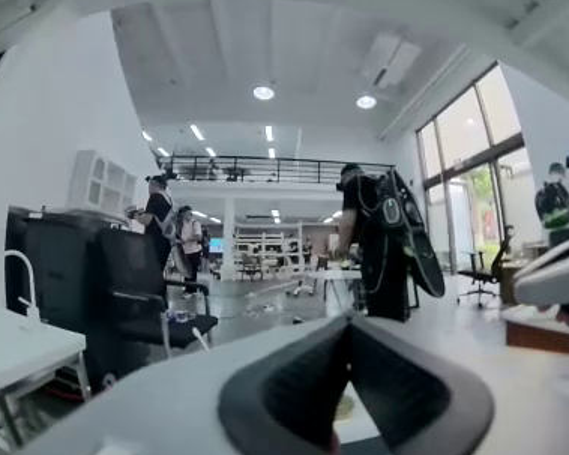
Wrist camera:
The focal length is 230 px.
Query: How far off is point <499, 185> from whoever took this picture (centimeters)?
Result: The camera is 303.4 cm from point <499, 185>.
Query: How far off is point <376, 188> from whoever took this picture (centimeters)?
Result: About 133.8 cm.
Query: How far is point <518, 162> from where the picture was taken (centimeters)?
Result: About 253.6 cm from the camera.
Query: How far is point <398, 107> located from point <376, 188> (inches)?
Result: 236.6 in
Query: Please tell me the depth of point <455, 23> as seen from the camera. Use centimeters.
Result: Depth: 92.8 cm.
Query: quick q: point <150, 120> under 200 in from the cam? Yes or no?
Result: no
